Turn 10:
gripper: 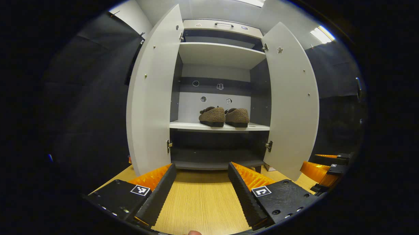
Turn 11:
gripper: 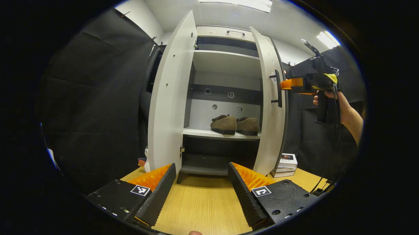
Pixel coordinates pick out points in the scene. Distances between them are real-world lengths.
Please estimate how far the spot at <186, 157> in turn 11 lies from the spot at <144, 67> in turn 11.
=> About 102.8 cm.
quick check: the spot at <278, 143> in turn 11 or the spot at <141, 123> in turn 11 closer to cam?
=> The spot at <278, 143> in turn 11.
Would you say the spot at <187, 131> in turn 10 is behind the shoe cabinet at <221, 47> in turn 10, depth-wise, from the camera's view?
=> Yep.
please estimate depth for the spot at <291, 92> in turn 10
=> About 30.4 cm.
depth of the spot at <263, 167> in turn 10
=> About 57.9 cm.
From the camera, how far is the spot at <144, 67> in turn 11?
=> About 84.7 cm.
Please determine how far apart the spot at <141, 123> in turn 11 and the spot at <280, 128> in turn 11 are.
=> About 104.0 cm.
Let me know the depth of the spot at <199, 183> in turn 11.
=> About 47.3 cm.
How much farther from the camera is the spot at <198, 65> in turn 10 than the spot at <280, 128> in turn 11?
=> 26.9 cm.
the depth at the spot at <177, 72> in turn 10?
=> About 53.7 cm.
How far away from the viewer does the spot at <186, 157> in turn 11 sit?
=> About 59.5 cm.
